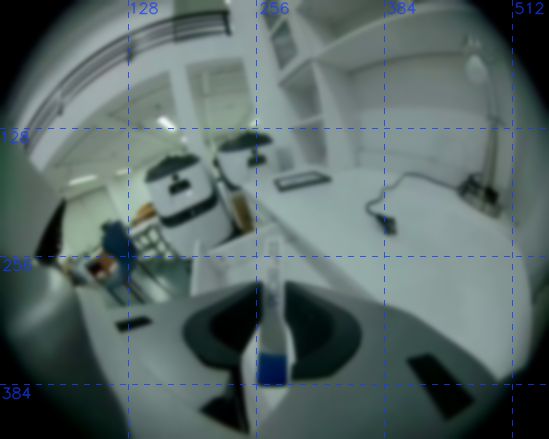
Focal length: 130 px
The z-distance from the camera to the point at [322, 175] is 48.6 centimetres.
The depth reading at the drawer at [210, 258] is 31.8 centimetres.
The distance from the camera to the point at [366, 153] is 52.5 centimetres.
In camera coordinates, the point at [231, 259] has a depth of 34.2 centimetres.
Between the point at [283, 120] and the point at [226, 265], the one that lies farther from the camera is the point at [283, 120].
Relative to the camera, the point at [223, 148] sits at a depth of 96.0 centimetres.
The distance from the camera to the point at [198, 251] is 27.4 centimetres.
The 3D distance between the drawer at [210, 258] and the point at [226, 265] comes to 5.1 centimetres.
